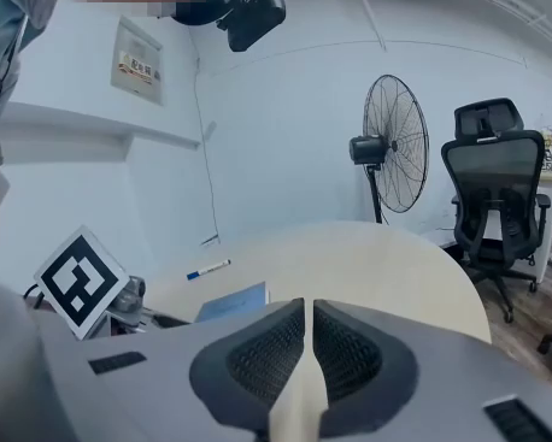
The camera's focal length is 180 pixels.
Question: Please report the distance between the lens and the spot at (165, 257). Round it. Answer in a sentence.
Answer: Along the camera's viewing axis, the spot at (165, 257) is 111 cm out.

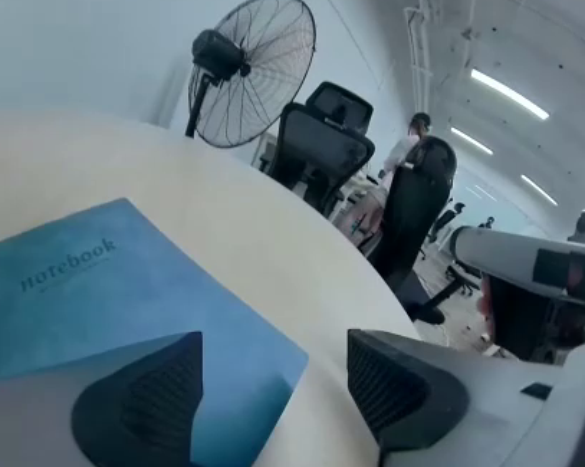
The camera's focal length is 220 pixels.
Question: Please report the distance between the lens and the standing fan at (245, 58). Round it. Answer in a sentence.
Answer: Along the camera's viewing axis, the standing fan at (245, 58) is 81 cm out.

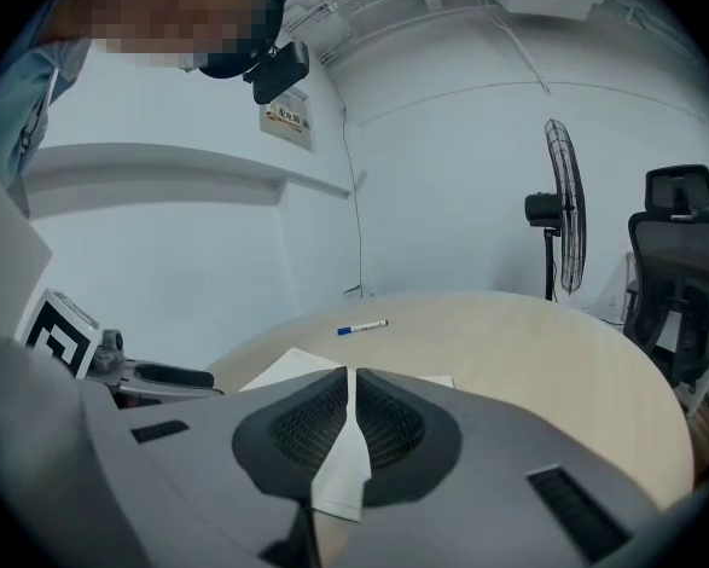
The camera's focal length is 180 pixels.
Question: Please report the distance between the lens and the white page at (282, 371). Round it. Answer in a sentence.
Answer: Along the camera's viewing axis, the white page at (282, 371) is 29 cm out.

